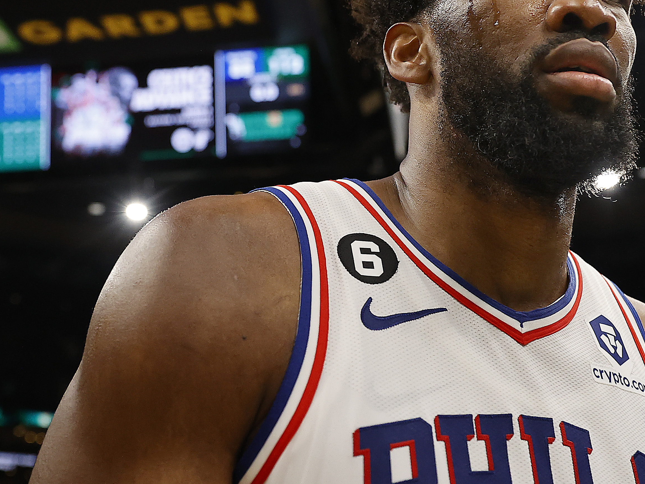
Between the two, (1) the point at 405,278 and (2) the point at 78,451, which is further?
(1) the point at 405,278

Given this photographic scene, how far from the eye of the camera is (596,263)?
21.2 m

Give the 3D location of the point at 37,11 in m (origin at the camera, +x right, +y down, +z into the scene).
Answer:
(-2.12, -1.72, 6.90)

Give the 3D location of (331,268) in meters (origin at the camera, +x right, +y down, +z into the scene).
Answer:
(0.02, 0.04, 1.44)

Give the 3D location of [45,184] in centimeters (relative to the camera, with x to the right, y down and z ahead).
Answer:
(-165, -34, 556)

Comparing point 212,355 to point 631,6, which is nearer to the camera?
point 212,355

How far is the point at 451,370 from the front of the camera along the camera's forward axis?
4.58 feet

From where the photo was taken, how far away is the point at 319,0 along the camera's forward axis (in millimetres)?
6380

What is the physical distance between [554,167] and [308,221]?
0.42m

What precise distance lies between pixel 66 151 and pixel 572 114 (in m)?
4.48

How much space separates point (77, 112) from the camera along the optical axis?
222 inches

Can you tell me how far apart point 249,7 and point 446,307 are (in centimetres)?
585

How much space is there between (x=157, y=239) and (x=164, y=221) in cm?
5

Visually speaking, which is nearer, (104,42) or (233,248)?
(233,248)

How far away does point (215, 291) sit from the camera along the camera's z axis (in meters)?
1.28

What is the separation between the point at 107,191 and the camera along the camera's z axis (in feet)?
23.3

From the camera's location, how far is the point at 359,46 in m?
2.25

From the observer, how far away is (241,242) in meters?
1.38

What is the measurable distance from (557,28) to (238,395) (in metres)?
0.83

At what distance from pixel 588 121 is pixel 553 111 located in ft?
0.21

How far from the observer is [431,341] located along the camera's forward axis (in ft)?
4.66

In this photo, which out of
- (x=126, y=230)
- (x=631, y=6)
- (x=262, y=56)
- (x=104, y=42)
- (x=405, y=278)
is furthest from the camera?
(x=126, y=230)

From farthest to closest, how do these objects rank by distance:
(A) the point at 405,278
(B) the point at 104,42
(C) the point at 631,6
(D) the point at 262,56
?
1. (B) the point at 104,42
2. (D) the point at 262,56
3. (C) the point at 631,6
4. (A) the point at 405,278
